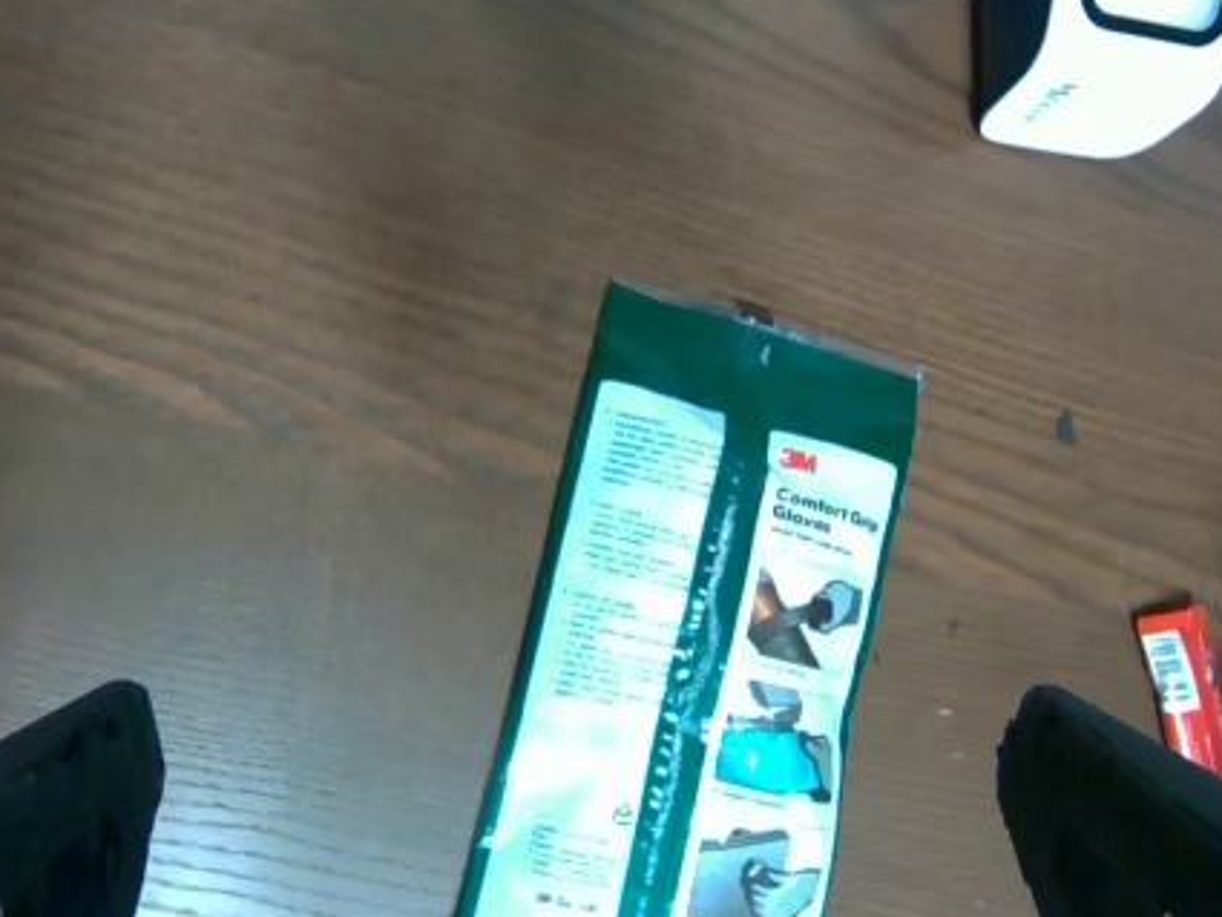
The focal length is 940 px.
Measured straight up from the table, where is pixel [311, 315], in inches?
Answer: 0.0
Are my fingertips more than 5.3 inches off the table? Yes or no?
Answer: Yes
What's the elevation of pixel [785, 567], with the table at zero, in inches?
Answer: 0.6
